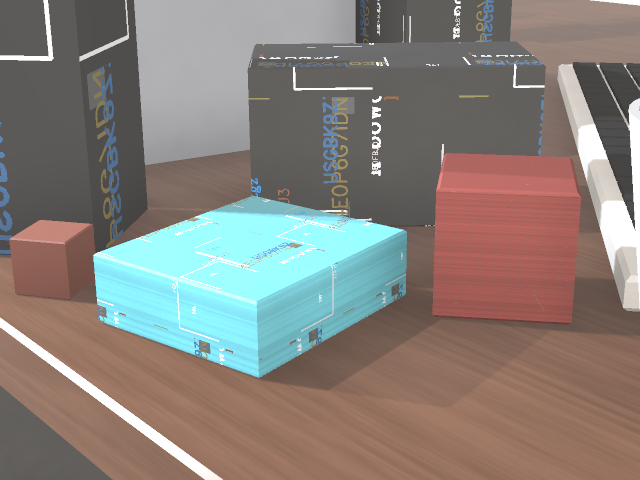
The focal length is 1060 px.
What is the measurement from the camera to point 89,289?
16.11 inches

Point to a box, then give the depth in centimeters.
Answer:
(251, 281), 34.4 centimeters

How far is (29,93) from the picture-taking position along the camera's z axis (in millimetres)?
419

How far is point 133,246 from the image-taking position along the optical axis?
37.6cm

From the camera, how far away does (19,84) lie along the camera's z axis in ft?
1.37

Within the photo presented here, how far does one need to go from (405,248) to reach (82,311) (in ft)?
0.40

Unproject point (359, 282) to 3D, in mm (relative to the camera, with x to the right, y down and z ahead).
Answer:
(14, 15, 372)

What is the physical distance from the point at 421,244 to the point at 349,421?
157 mm

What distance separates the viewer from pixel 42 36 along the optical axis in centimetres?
41.1

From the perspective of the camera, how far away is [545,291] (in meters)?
0.37

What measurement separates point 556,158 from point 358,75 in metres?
0.10

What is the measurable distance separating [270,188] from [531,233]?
0.14 m

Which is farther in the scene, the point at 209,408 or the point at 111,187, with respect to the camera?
the point at 111,187

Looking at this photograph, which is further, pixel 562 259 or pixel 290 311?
pixel 562 259

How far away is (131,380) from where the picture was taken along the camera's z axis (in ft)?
1.10

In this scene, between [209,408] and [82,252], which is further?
[82,252]

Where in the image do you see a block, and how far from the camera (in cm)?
(506, 238), 36.6 cm

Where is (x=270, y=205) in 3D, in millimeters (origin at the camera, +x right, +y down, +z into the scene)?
(-20, -14, 420)

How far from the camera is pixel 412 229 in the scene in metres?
0.47
